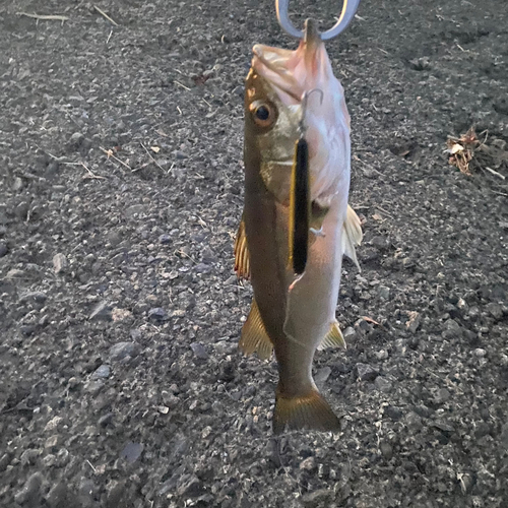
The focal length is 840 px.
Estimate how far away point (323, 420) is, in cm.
73.1
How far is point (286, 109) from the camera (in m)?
0.600
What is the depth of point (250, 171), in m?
0.632
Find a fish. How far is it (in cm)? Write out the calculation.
Pixel: (267, 220)
Edge pixels: (295, 428), (307, 22)
Apparent span = sqrt((307 - 295)**2 + (428 - 22)**2) = 406 px
Real span ~ 30.5 cm
Distance = focal length * real span / apparent span = 840 * 30.5 / 406 = 63.1 cm
